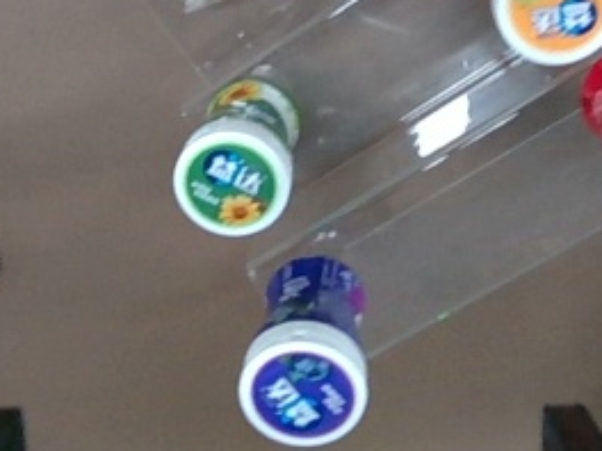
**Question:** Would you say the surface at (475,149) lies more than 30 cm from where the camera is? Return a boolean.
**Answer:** true

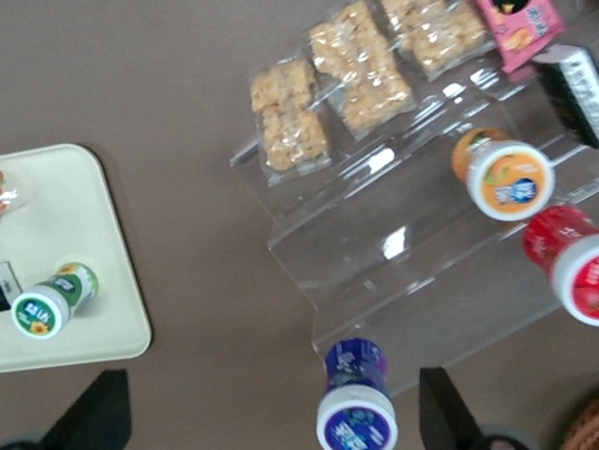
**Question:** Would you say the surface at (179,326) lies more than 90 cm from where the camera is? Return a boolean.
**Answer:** false

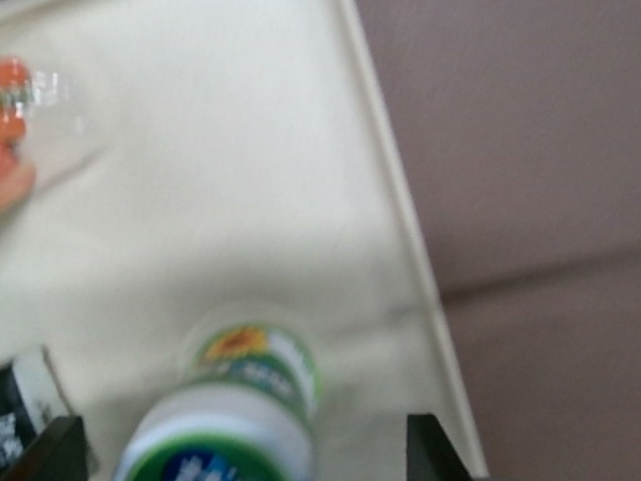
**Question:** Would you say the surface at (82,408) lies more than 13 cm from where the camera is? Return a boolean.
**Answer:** true

